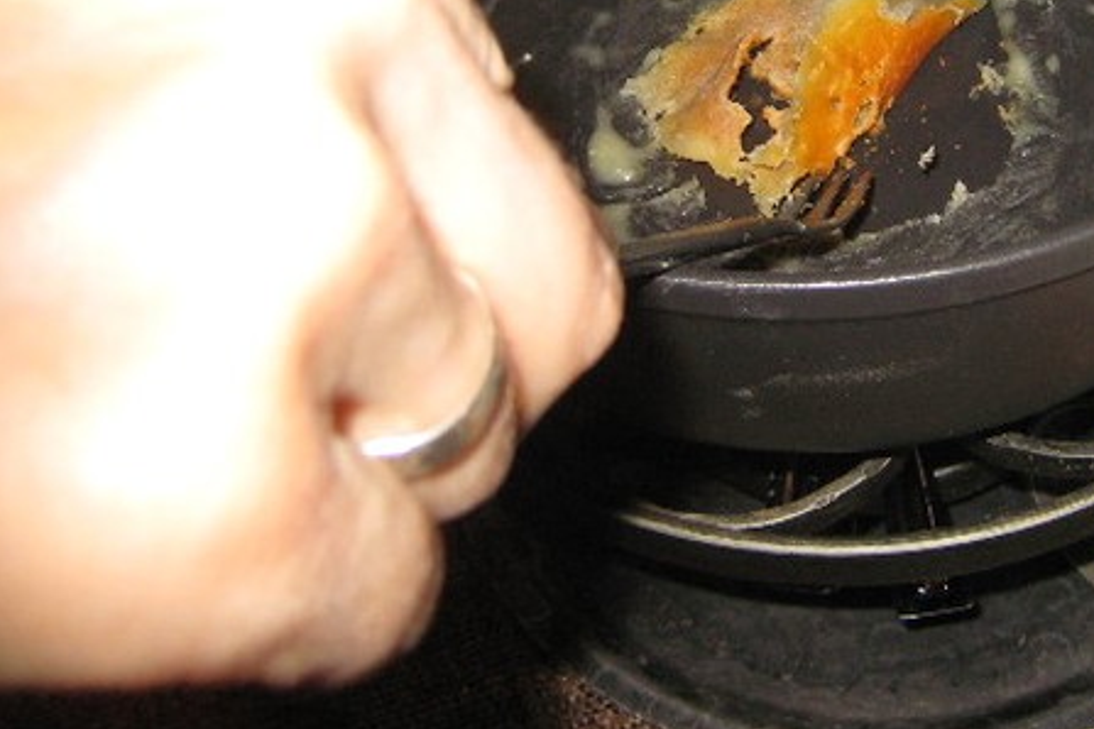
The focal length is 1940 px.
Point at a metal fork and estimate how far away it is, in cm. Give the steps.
Pixel: (755, 231)
Endpoints: (622, 267), (872, 192)
Apparent span = sqrt((872 - 622)**2 + (267 - 192)**2) = 261 px
True span ~ 4.9 cm
Depth = focal length * true span / apparent span = 1940 * 4.9 / 261 = 36.4 cm
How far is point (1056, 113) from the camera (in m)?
0.467
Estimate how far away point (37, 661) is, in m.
0.206
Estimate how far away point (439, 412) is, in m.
0.223
